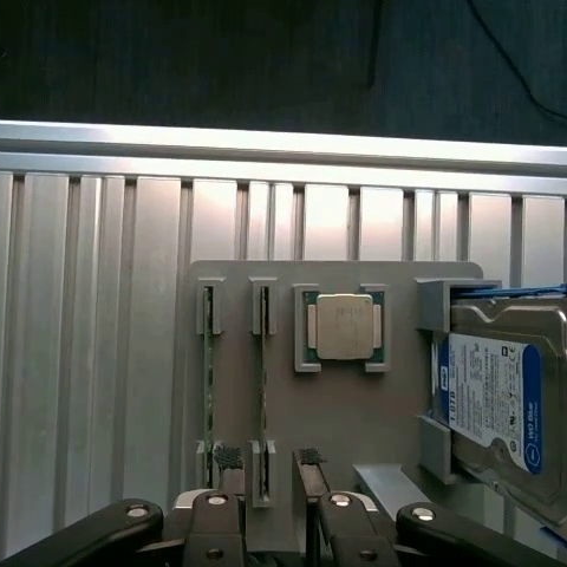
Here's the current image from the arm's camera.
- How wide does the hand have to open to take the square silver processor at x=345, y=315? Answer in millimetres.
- approximately 39 millimetres
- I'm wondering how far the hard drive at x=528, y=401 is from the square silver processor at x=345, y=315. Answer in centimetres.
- approximately 12.0 centimetres
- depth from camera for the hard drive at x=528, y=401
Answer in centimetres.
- approximately 21.3 centimetres
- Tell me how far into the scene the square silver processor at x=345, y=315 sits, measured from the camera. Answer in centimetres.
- approximately 30.8 centimetres
